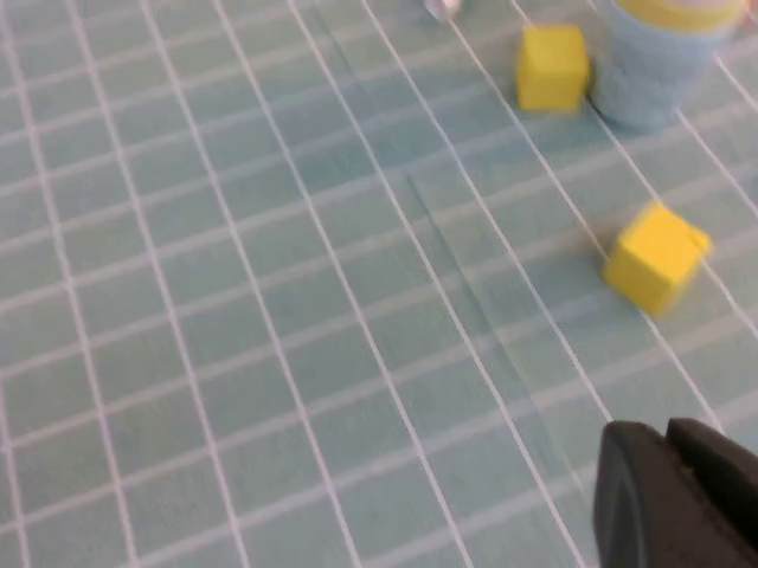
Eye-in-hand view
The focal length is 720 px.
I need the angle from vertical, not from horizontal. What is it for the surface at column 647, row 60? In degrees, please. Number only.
8
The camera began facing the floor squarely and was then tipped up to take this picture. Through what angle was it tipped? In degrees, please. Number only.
29
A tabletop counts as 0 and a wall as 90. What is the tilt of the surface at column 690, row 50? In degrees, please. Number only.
86
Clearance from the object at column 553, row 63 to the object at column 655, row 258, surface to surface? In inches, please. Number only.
3.9
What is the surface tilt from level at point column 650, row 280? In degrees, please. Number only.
89
